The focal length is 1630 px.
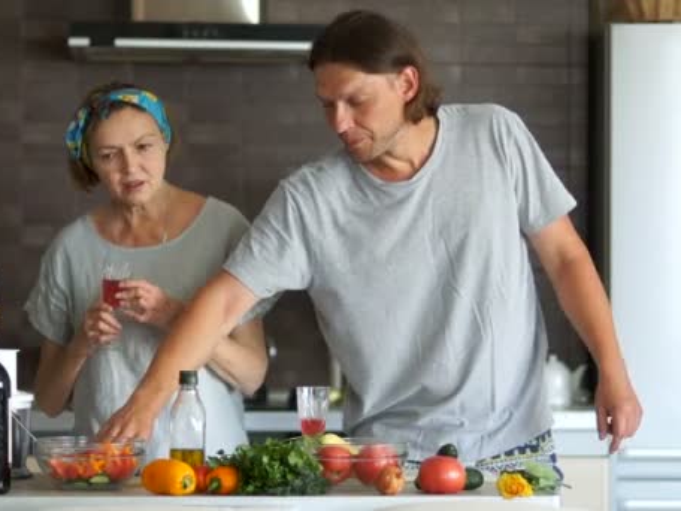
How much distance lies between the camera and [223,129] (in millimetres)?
5173

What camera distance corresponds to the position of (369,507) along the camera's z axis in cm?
245

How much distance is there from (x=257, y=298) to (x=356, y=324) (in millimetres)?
187

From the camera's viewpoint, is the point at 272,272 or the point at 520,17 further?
the point at 520,17

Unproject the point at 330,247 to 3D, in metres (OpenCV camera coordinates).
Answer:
(-0.02, -0.01, 2.88)

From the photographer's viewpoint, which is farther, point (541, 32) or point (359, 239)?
point (541, 32)

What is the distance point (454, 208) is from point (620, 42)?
85.2 inches

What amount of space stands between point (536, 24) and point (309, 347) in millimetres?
1257

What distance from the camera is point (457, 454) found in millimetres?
2773

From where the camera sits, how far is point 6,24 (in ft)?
16.8

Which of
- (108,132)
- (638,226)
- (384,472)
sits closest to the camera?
(384,472)

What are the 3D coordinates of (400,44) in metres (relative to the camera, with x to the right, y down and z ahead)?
(0.10, -0.36, 2.81)

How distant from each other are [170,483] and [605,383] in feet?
2.82

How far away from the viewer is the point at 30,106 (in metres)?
5.15

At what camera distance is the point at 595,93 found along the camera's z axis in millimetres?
5179

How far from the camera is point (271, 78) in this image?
5.18 m

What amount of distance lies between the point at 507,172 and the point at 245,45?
2014mm

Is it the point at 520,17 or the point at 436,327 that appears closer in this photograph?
the point at 436,327

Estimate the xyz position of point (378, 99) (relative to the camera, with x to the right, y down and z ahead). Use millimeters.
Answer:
(65, -267, 2798)

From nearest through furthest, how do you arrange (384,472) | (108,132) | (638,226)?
(384,472) → (108,132) → (638,226)

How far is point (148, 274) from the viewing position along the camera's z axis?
3079 millimetres

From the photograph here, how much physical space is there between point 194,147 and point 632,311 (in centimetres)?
145

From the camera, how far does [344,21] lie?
2817mm
